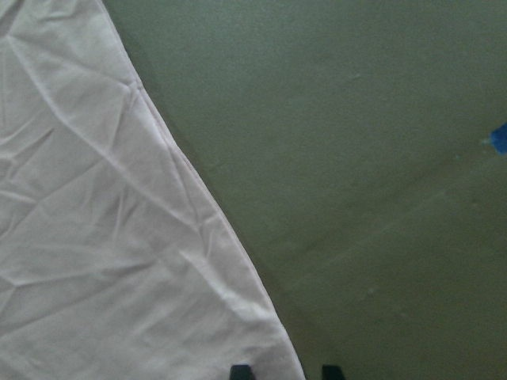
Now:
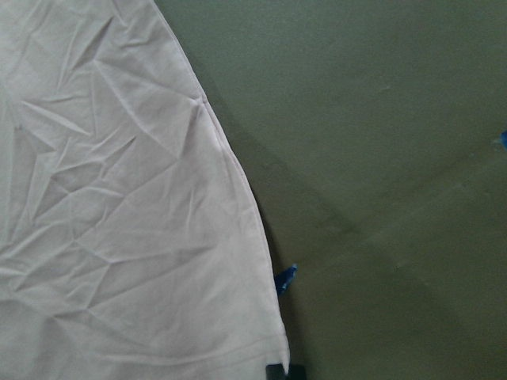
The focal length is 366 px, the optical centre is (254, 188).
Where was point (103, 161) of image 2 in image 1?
[12, 159]
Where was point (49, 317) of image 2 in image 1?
out of view
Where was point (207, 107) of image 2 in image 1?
[143, 94]
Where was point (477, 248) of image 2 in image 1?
[463, 270]
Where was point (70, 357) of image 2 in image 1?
out of view
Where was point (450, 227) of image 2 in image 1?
[431, 245]
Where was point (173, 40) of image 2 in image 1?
[102, 13]
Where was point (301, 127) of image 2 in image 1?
[254, 121]
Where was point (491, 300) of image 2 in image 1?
[480, 335]
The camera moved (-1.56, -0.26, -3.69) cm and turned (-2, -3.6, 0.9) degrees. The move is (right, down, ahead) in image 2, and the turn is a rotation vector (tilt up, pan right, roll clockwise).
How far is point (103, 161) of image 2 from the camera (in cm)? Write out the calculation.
In image 1: (12, 159)
Lens distortion: small
Corrected for the turn = (12, 159) rotated by (2, 3.6, -0.9) degrees = (43, 151)
Disparity in x = 43 - 103 = -60 px
Pixels from centre = 43 - 254 = -211 px
Depth = (focal length × move right - pixels from centre × move ahead) / disparity = (366 × (-1.56) - (-211) × (-3.69)) / (-60) = (-570.96 - 778.59) / (-60) = -1349.55 / (-60) = 22.5 cm
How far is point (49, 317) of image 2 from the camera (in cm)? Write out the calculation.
In image 1: out of view, so can't triangulate
Depth by eye ≈ 22.9 cm
